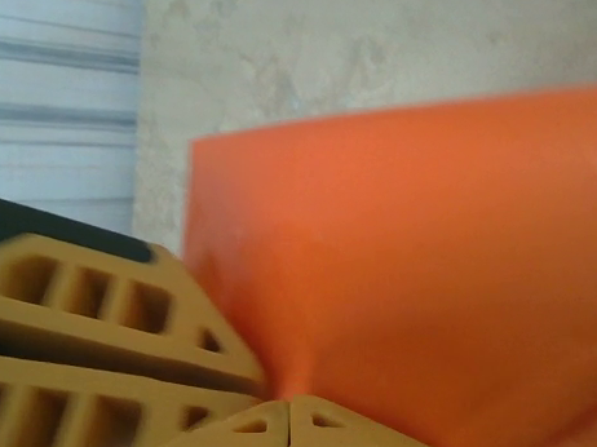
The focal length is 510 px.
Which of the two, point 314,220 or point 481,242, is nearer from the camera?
point 481,242

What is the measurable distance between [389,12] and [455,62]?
56 millimetres

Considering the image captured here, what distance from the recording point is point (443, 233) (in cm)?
6.9

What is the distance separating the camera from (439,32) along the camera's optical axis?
0.831 feet

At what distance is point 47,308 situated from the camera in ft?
0.315

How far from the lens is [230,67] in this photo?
426 millimetres

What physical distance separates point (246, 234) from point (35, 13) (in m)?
0.586

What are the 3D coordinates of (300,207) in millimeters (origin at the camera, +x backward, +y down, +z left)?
(-98, -3, 0)

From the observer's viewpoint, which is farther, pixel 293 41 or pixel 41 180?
pixel 41 180

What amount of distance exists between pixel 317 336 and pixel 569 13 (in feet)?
0.606

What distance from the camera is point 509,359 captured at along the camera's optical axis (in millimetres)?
62

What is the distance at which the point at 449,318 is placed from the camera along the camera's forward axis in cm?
6.8

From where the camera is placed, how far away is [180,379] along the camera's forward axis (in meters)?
0.103

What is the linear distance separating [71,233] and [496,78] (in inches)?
7.70

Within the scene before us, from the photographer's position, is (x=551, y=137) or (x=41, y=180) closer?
(x=551, y=137)

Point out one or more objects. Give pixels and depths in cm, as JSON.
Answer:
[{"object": "paper", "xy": [461, 268], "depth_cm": 6.7}]

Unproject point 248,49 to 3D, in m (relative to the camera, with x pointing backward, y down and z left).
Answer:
(-0.401, -0.136, 0.039)

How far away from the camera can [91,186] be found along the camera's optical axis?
66.2 centimetres
